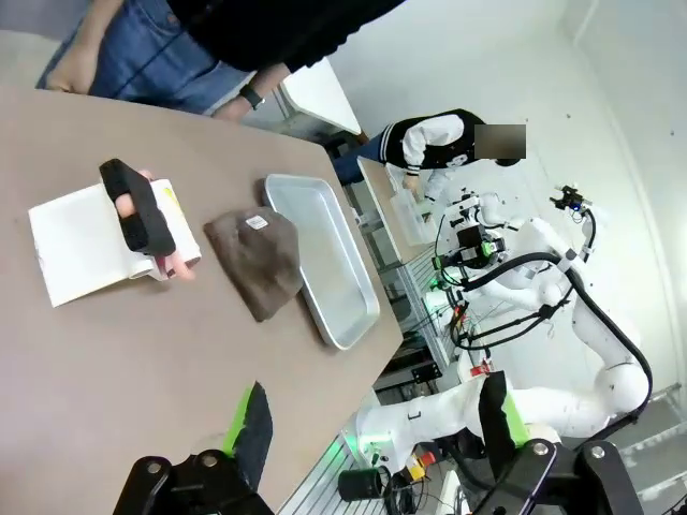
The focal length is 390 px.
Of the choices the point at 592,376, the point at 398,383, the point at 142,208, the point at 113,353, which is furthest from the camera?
the point at 592,376

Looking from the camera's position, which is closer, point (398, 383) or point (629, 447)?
point (398, 383)

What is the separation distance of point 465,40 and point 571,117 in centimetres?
120.8

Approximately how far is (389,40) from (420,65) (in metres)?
0.616

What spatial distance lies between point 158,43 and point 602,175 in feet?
12.046

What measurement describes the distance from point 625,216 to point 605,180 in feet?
1.246

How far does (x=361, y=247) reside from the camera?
3.417 ft

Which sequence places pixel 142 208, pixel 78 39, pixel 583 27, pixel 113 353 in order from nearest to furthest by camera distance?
pixel 142 208, pixel 113 353, pixel 78 39, pixel 583 27

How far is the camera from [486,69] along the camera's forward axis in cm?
322.1

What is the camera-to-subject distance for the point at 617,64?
7.580ft

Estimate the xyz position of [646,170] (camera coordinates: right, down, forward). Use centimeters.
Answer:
(266.2, -82.0, 262.8)

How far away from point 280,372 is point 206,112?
1.863 feet

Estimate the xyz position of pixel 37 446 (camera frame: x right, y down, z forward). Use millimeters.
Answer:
(-260, 156, 228)

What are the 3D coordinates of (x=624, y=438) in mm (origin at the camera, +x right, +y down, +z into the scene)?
(2706, 1695, 2799)

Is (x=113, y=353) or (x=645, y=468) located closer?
(x=113, y=353)

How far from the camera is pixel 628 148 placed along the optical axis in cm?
280.8

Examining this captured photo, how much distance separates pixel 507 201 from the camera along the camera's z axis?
3.381 m

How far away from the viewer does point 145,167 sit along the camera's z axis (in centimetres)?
46.7

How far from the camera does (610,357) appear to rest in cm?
67.5

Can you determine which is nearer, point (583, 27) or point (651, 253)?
point (583, 27)

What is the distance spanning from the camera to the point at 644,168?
2.657m

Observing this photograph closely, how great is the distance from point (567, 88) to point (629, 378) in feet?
10.969

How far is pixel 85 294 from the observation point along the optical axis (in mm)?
333
